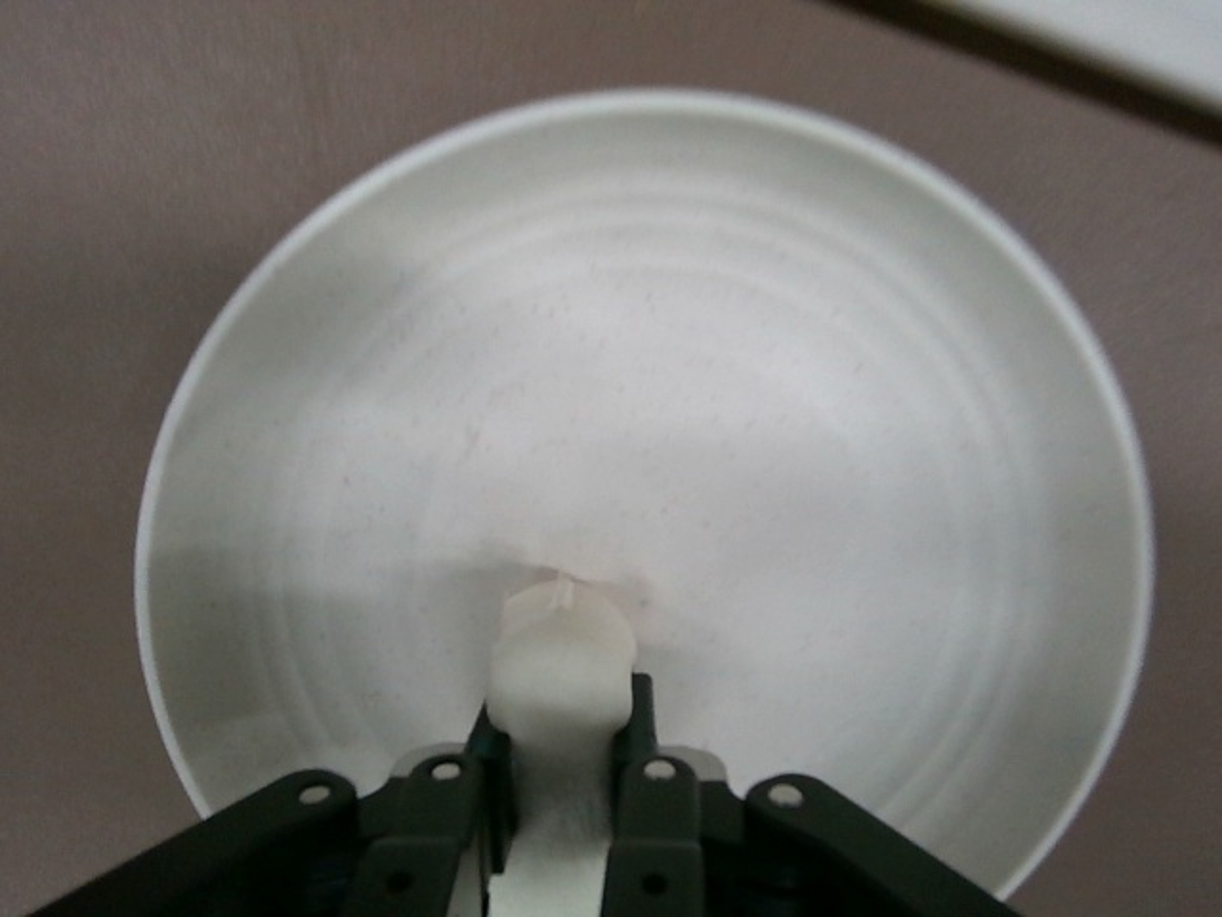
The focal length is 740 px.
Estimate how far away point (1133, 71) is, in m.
0.147
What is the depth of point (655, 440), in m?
0.159
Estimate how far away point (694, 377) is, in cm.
15.6
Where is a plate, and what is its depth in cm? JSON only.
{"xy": [694, 352], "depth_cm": 15.5}
